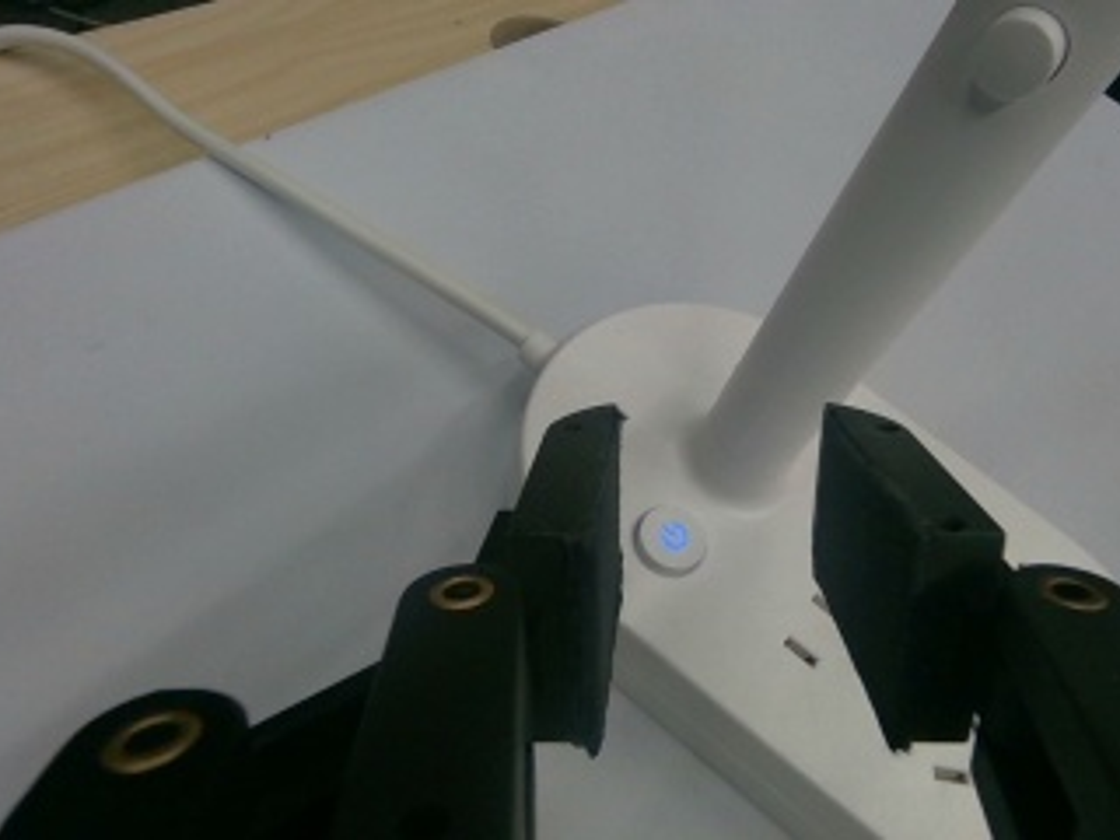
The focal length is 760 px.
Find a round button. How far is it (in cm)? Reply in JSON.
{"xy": [1023, 43], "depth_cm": 8.6}
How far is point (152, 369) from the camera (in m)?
0.188
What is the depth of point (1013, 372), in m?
0.277
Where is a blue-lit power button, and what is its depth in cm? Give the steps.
Position in the image: (670, 530)
Edges: (644, 514), (695, 566)
Span in pixels = √((695 - 644)² + (566 - 514)²) = 73 px
Actual span ≈ 1.6 cm
Depth = focal length × actual span / span in pixels = 760 × 1.6 / 73 = 16.7 cm
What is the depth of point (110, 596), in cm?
15.7
